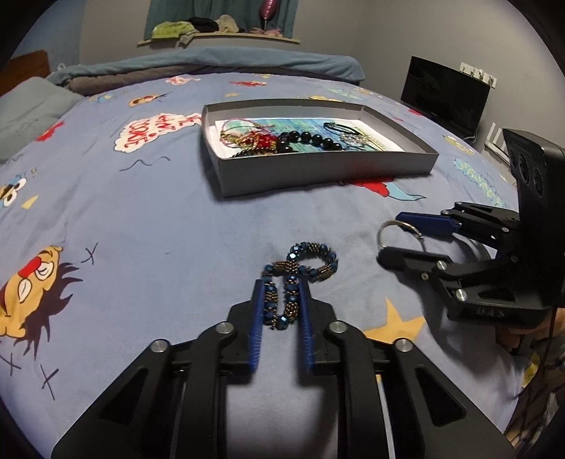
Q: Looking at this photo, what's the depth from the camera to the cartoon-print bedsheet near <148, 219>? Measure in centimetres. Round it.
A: ~14 centimetres
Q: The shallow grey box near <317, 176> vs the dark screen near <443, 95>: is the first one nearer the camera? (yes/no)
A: Yes
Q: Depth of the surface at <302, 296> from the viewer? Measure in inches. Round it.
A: ~4 inches
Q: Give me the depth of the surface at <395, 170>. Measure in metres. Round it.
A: ~0.22 metres
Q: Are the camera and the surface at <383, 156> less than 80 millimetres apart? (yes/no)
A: No
